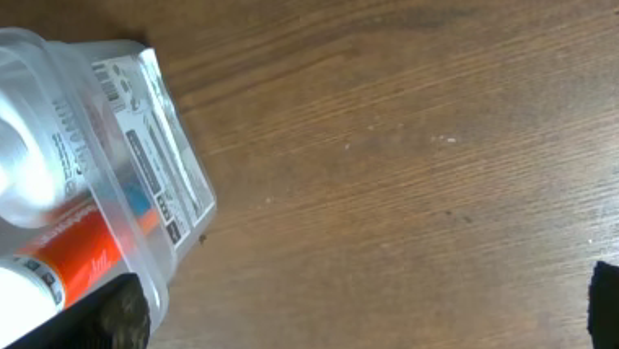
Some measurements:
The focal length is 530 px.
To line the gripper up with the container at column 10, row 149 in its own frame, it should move 12.4 cm left and 2.2 cm down.
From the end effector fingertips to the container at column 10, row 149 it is 15.8 cm.
